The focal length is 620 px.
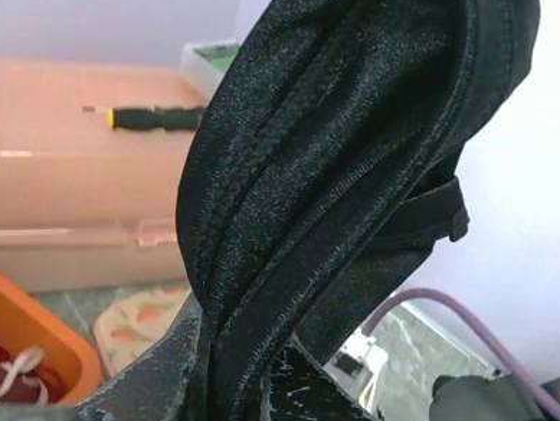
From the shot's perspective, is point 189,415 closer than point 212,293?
Yes

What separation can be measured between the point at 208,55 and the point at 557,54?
40.9 centimetres

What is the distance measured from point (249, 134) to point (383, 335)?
2.549 ft

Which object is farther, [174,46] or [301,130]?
[174,46]

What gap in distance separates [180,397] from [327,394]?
0.020m

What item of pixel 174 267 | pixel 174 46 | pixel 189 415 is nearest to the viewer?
pixel 189 415

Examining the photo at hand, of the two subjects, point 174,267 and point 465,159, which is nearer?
point 174,267

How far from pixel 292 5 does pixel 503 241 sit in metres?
0.797

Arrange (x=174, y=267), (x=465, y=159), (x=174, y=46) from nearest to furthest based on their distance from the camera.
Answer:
(x=174, y=267)
(x=465, y=159)
(x=174, y=46)

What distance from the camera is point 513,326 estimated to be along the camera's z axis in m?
0.865

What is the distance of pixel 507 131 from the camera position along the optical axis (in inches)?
31.04

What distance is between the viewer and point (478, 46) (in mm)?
92

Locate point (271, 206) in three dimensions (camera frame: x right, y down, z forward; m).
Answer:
(-0.001, -0.001, 0.099)

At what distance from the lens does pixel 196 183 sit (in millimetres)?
107

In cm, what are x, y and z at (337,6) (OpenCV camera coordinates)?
(0.9, -3.2, 10.0)

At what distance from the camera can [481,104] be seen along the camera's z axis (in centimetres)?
9.7

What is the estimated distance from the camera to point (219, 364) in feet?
0.314

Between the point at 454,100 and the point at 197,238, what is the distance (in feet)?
0.153

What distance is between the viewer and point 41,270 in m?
0.689

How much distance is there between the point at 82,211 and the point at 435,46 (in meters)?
0.606

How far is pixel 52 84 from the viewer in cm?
68.8

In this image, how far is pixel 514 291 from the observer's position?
84.8 cm

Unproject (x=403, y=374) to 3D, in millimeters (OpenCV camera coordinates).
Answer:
(160, 211, 799)
